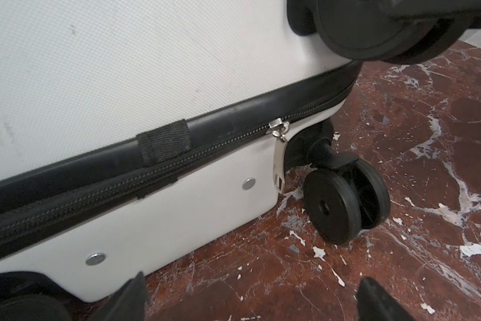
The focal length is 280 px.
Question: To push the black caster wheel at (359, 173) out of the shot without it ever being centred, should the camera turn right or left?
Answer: Left.

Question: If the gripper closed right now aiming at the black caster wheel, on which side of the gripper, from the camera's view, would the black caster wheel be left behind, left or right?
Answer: Right.

